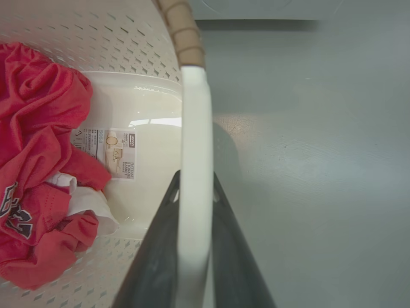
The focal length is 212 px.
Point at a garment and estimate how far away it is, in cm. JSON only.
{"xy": [10, 162], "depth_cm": 16.1}
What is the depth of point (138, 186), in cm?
24.3
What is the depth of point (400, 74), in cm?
17.3
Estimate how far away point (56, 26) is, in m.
0.15
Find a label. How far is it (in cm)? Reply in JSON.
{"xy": [112, 152], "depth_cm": 24.0}
